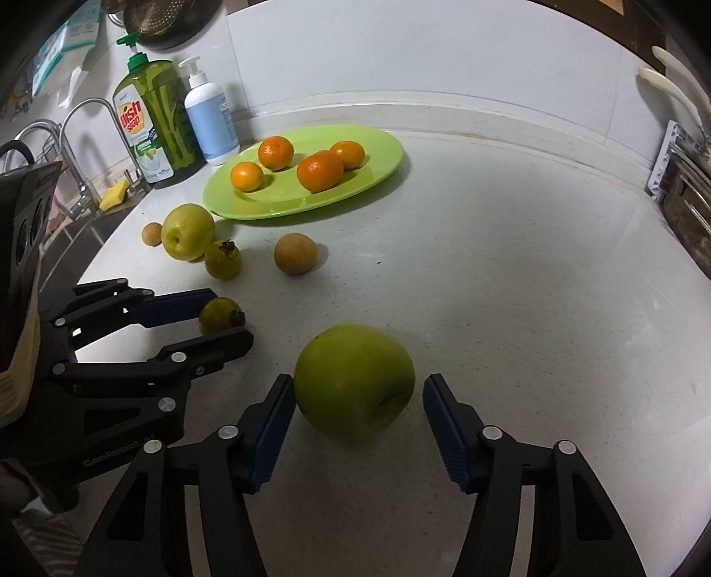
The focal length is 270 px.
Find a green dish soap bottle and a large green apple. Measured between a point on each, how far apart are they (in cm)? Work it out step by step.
Green dish soap bottle: pixel (176, 161), depth ≈ 30.6 cm
Large green apple: pixel (354, 375), depth ≈ 8.7 cm
Offset in the image plane ≈ 36.8 cm
Depth offset = 30.6 - 8.7 = 21.9 cm
Straight-line distance = √(offset in the image plane² + depth offset²) = √(36.8² + 21.9²) = 42.8 cm
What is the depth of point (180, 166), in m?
0.316
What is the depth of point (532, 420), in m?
0.113
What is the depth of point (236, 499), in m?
0.047
